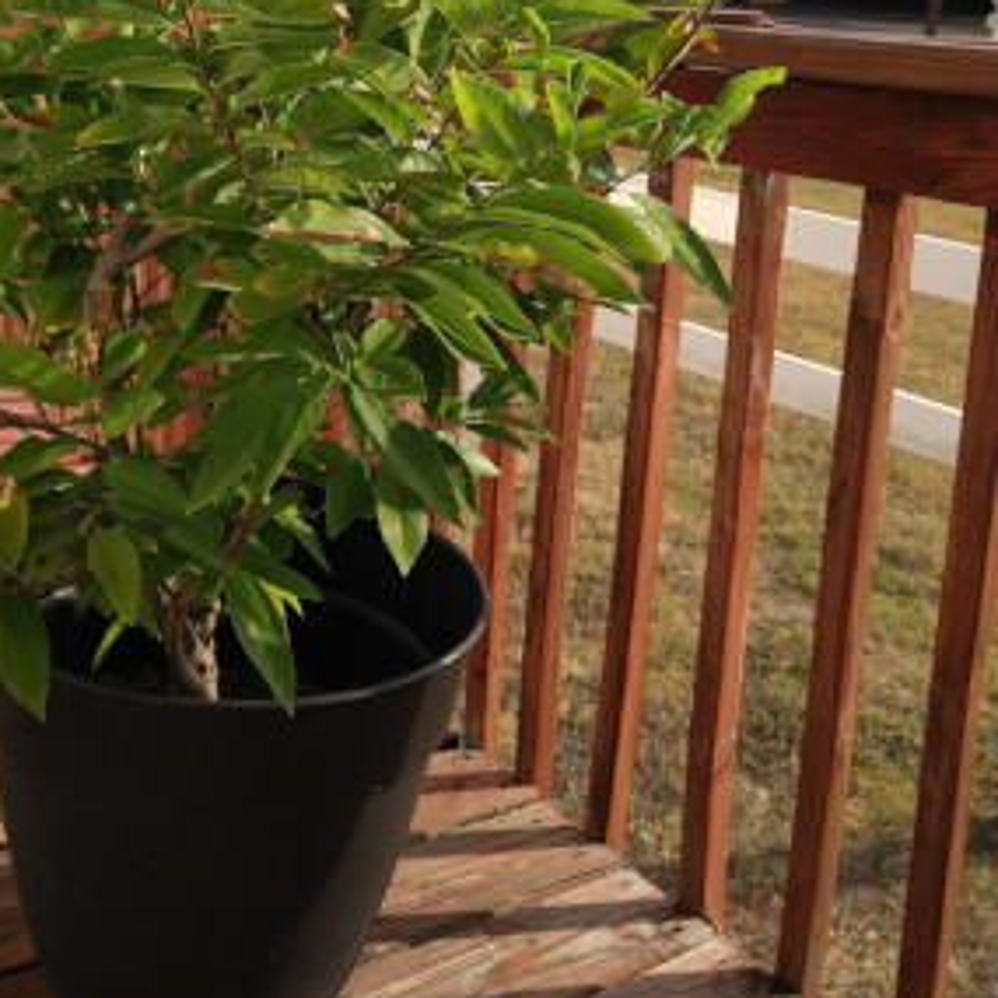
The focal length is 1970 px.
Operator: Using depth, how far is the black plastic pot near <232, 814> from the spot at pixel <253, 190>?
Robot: 1.8 feet.
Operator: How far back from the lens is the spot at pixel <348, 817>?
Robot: 5.4 feet.
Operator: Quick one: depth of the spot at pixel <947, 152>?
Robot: 5.4 feet.
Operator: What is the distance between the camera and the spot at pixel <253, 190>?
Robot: 4.5 feet.
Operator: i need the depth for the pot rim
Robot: 5.1 feet.
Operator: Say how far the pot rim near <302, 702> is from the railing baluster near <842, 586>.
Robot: 1.8 feet.
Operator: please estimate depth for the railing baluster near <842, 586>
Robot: 5.9 feet.
